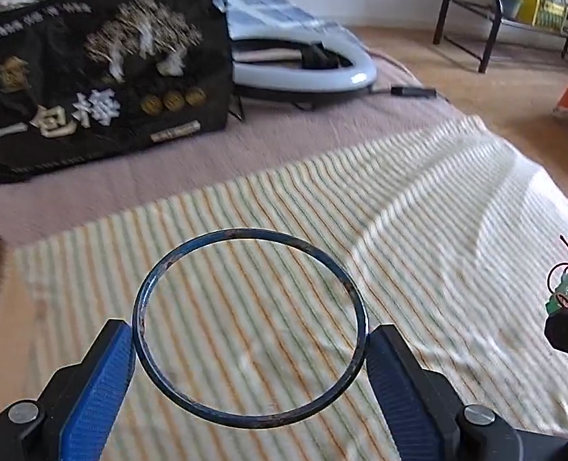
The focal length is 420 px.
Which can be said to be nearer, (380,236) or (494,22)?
(380,236)

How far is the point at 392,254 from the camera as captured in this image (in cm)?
30.3

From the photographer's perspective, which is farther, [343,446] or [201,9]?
[201,9]

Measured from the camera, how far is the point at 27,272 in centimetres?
24.6

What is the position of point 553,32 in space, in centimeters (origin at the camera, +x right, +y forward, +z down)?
(149.0, 177.2, -104.8)

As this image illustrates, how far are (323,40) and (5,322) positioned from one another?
0.556m

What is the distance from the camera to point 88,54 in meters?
0.293

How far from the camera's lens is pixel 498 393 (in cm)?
23.0

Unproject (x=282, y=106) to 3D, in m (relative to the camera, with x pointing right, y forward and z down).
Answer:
(0.000, 0.452, -0.136)

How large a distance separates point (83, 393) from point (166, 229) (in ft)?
0.721

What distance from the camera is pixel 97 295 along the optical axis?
0.244m

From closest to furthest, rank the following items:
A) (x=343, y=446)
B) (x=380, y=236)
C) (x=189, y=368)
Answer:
(x=343, y=446), (x=189, y=368), (x=380, y=236)

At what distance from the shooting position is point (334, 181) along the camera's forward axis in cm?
35.7

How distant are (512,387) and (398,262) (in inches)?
4.79

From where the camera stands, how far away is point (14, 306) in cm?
18.2

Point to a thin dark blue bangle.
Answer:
(249, 329)

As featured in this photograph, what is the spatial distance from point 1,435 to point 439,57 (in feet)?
6.482

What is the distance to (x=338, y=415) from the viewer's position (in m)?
0.212
